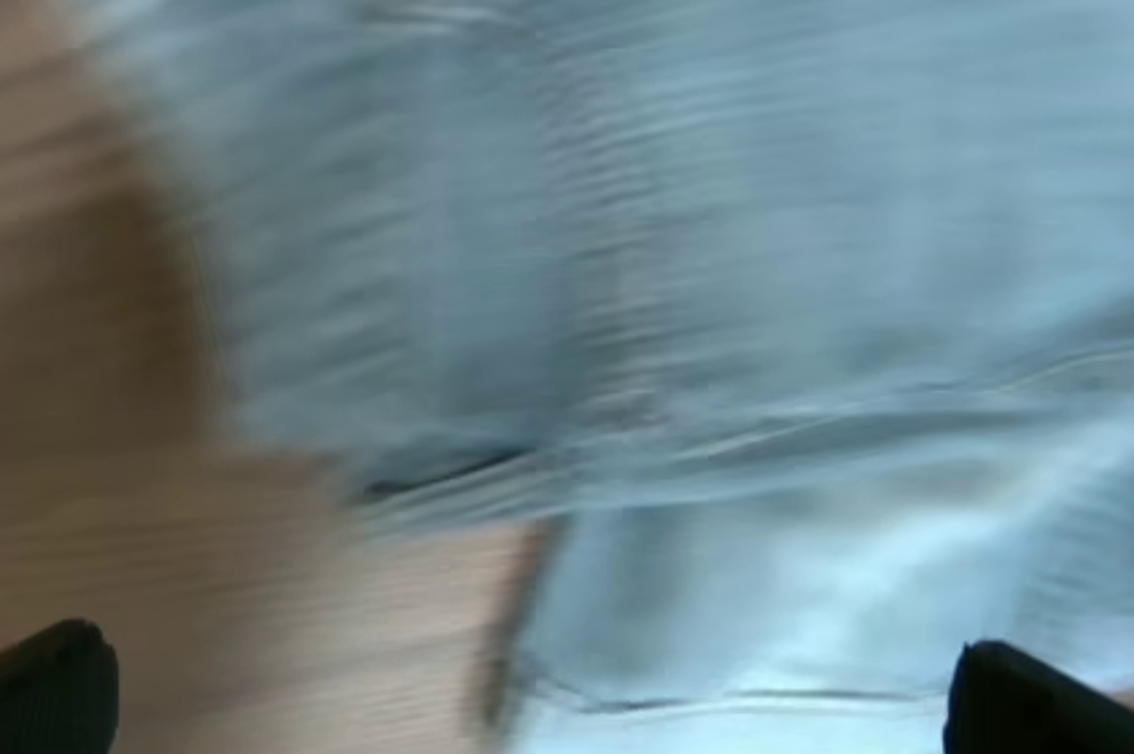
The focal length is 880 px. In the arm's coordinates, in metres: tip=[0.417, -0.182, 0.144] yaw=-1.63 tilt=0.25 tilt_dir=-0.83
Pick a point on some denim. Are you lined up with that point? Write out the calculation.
Denim: pixel (785, 216)
Where the gripper would land: (441, 337)
Error right in the picture: about 0.095 m
Error up in the picture: about 0.032 m
Picture right, in the arm's axes = (cos(yaw), sin(yaw)) = (cos(-1.63), sin(-1.63)) = (-0.059, -0.998)
Picture up, in the arm's axes = (-sin(yaw), cos(yaw)) = (0.998, -0.059)
Move = error right * picture right + error up * picture up = 0.095 * (-0.059, -0.998) + 0.032 * (0.998, -0.059) = (0.026, -0.097) m
Target = tip + move = (0.417, -0.182) + (0.026, -0.097) = (0.443, -0.279) m
Distance to move = sqrt(0.026^2 + (-0.097)^2) = 0.100 m
Lined up (within 0.02 m)? 0.100 >= 0.02, so no
